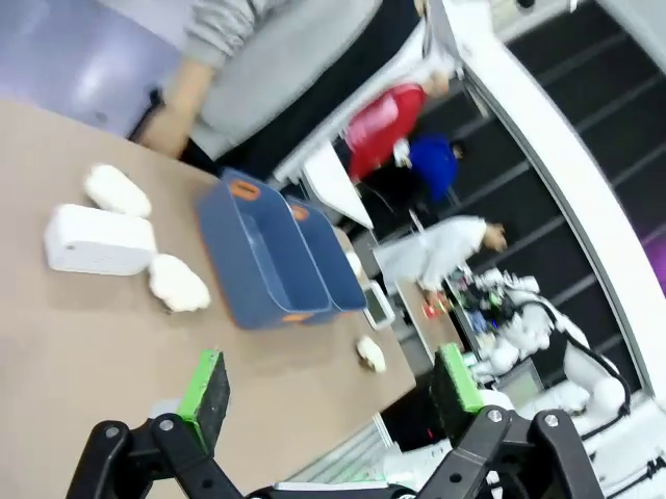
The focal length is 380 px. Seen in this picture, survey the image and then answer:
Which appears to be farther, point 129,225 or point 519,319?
point 519,319

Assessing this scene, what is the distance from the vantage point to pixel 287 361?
667 millimetres

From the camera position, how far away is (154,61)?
2362 mm

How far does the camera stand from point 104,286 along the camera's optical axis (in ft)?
1.345

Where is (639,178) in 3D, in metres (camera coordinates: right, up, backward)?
(3.750, 0.940, -3.450)

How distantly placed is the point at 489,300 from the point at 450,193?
14.104ft

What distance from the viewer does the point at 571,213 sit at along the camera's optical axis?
4.008 m

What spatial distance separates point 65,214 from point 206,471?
1.194 ft

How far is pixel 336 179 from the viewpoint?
1.750 metres

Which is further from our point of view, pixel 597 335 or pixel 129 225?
pixel 597 335

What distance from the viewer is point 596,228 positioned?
3785 millimetres

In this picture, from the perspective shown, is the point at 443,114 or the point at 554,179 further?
the point at 443,114

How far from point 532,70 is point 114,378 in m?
5.625

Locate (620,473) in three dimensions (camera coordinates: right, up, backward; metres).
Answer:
(2.833, -2.149, -2.446)

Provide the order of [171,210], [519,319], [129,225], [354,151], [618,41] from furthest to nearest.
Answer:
[618,41] > [354,151] > [519,319] > [171,210] > [129,225]

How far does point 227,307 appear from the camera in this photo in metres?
0.600

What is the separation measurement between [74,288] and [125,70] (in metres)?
2.313

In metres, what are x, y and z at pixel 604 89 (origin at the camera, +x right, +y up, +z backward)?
(3.563, 2.170, -3.692)

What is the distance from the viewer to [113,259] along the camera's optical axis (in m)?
0.394

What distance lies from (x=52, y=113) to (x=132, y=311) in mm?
334

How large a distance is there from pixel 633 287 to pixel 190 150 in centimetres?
469.8

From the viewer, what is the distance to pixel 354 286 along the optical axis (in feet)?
3.018

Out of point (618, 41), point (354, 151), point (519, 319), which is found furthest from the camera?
point (618, 41)
